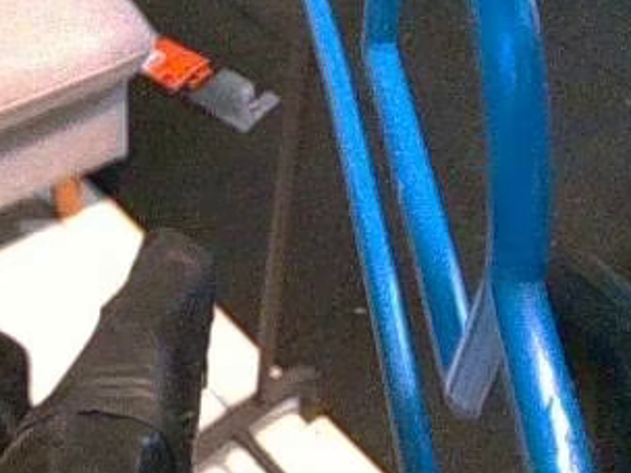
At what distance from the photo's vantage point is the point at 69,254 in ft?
3.547

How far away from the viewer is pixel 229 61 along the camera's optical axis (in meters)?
1.359

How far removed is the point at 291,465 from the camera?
93.2 centimetres

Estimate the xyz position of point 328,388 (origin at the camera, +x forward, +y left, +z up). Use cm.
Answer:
(99.6, -1.6, -17.8)

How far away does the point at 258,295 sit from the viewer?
107.6 centimetres

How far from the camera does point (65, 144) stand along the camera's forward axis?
3.071 feet

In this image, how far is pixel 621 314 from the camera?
8.1cm

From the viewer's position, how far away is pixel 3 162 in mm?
891

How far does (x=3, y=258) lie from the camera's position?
1069mm

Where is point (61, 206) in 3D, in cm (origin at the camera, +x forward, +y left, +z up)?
(112.1, 34.1, 4.1)

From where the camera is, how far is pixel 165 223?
3.740 feet
